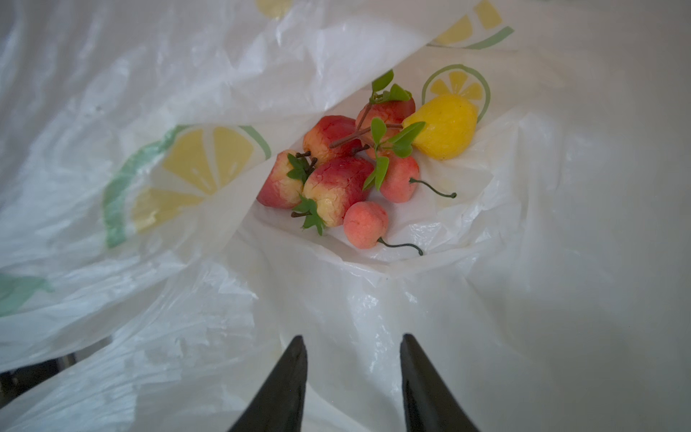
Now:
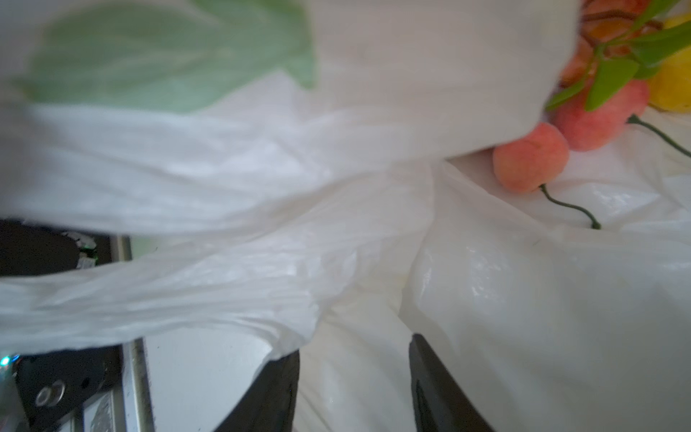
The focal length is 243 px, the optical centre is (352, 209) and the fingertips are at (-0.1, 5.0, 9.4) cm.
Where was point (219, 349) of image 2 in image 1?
out of view
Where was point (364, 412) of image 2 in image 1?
out of view
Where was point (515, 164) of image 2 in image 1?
[353, 236]
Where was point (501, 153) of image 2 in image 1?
[344, 231]
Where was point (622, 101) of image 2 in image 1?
[400, 174]
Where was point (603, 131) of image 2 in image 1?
[400, 192]
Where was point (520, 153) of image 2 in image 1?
[351, 229]
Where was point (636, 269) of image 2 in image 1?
[446, 275]
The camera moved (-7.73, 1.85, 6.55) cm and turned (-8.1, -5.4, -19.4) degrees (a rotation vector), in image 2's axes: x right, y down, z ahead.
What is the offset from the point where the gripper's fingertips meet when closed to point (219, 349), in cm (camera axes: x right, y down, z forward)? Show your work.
Same point in image 1: out of view, so can't triangulate
Depth ≈ 15.7 cm
Right of the camera ≈ -8.6 cm
Down from the camera ≈ 8.5 cm
Offset = (right, down, depth) - fingertips = (-8.6, 8.5, 15.7) - (-0.1, 5.0, 9.4) = (-8.5, 3.5, 6.3) cm
Between the fingers? no
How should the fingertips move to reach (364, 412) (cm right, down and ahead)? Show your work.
Same point in image 1: out of view, so can't triangulate
Depth ≈ 13.0 cm
Right of the camera ≈ 0.6 cm
Down from the camera ≈ 10.2 cm
Offset = (right, down, depth) - fingertips = (0.6, 10.2, 13.0) - (-0.1, 5.0, 9.4) = (0.7, 5.2, 3.6) cm
Between the fingers? no
